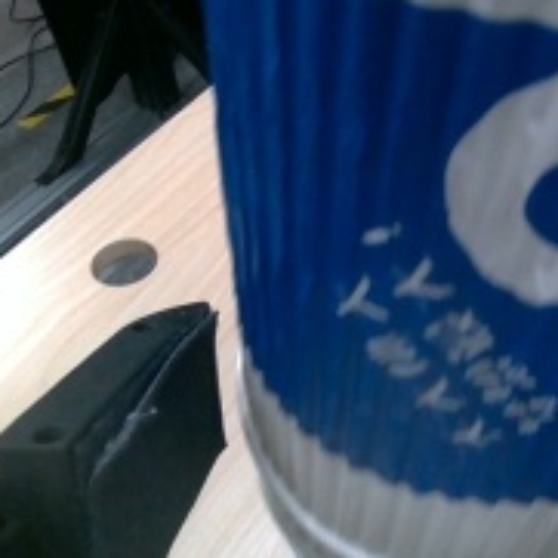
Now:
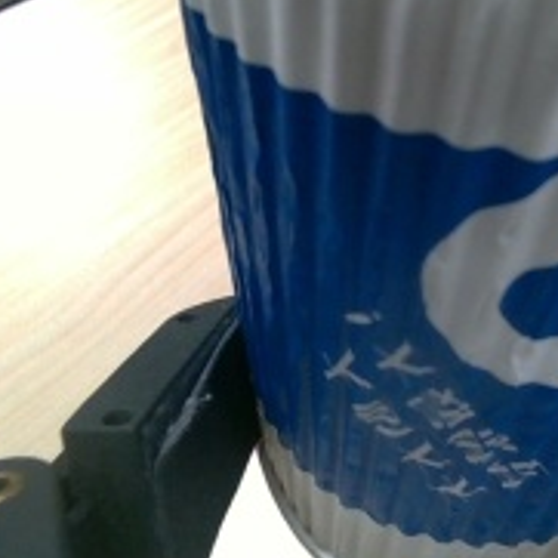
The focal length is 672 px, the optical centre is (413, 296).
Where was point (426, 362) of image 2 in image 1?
moved
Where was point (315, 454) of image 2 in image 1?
on the gripper
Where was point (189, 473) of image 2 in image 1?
on the gripper
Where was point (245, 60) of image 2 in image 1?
on the gripper
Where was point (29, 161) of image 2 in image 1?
out of view
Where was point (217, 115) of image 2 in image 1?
on the gripper
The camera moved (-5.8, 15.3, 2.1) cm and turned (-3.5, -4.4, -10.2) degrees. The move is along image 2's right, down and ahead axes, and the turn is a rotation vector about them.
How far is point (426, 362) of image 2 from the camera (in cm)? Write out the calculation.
Match in image 1: it moved, so can't triangulate
Depth by eye ≈ 5.8 cm
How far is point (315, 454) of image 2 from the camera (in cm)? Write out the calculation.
Match in image 1: it moves with the camera, so can't triangulate
Depth by eye ≈ 7.4 cm
